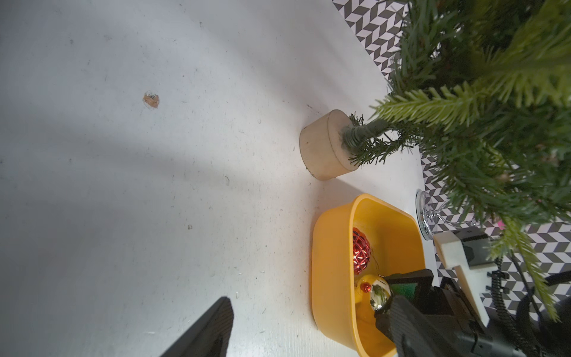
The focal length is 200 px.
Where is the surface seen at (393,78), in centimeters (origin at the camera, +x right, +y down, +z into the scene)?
(7.2, -7.5, 14.9)

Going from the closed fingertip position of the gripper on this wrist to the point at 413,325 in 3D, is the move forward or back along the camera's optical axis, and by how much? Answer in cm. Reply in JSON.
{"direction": "back", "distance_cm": 2.6}

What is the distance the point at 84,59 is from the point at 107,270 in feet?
0.422

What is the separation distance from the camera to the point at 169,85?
166mm

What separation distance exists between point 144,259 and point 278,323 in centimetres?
13.3

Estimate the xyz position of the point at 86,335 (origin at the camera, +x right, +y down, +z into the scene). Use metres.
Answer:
(-0.117, 0.077, 0.110)

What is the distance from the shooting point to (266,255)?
20.3cm

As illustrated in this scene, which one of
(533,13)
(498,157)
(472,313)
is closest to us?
(533,13)

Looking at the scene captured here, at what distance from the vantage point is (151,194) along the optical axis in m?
0.143

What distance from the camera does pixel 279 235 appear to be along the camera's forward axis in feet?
0.721

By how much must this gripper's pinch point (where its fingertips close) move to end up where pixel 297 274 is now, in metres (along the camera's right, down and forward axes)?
(0.000, 0.043, 0.133)

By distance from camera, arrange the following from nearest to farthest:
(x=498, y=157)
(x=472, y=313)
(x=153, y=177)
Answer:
(x=498, y=157)
(x=153, y=177)
(x=472, y=313)

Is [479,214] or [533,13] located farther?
[479,214]

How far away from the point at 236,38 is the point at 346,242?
0.245 m

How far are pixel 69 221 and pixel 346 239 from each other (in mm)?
209

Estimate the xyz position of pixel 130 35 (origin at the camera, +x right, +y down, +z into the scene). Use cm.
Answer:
(-12.8, -10.8, 15.3)

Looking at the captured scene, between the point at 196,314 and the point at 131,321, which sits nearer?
the point at 131,321

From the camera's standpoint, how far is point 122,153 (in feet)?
0.446

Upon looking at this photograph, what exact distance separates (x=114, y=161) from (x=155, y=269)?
0.073 metres

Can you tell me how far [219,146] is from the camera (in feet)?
0.617

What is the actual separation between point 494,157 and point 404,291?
0.228 meters

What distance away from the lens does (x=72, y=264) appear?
0.112 m

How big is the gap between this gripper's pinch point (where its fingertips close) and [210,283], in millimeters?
98

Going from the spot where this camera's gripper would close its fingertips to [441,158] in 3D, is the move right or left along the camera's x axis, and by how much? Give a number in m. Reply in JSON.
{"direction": "right", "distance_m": 0.100}

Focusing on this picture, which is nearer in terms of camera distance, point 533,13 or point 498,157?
point 533,13

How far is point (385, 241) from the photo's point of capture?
1.284 feet

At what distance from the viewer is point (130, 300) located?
0.126m
